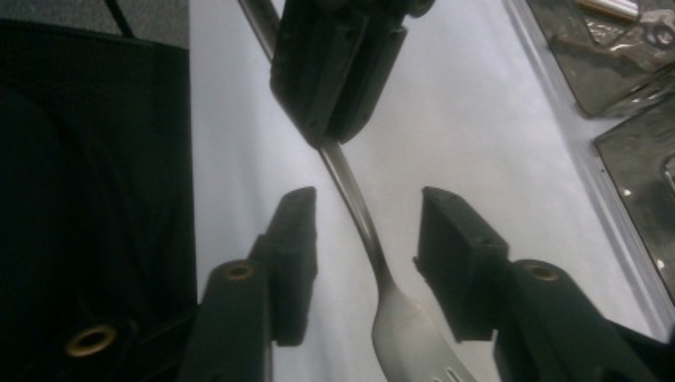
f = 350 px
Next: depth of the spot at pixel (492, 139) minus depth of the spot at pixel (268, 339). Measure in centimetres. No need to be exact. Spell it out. Sixteen centimetres.
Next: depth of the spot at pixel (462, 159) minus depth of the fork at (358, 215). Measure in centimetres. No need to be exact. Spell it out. Ten centimetres.
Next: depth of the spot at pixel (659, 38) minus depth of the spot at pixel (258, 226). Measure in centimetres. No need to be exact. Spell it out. Four centimetres.
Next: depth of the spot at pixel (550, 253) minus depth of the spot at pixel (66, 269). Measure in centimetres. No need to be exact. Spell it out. Three centimetres.
